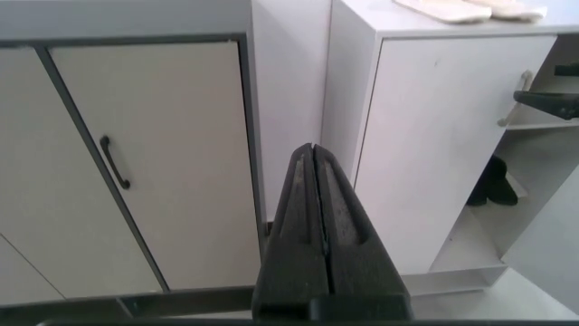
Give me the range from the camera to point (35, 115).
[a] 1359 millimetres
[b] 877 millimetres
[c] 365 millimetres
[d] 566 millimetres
c
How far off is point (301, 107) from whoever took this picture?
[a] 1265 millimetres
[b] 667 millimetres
b
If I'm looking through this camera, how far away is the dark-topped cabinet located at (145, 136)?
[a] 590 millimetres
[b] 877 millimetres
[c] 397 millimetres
c
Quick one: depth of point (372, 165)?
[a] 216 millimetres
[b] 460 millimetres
b
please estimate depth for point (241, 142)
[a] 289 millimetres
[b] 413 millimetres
b
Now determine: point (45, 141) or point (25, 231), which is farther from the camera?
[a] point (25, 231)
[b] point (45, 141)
a
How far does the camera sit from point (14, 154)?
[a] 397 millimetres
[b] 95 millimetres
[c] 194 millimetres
a
